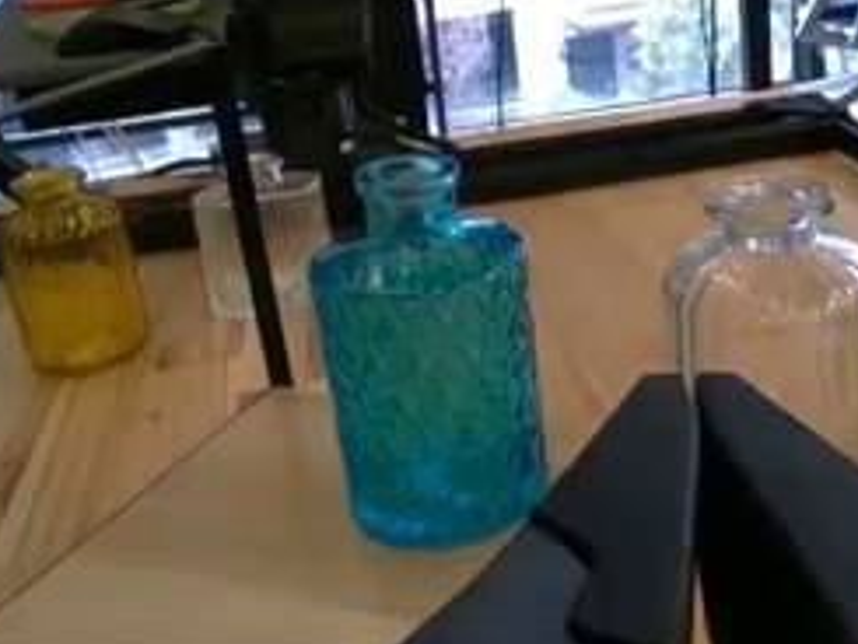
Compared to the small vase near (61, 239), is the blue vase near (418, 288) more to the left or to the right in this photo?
right

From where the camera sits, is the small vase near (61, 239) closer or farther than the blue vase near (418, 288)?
farther

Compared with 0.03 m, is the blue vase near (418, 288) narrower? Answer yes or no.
No

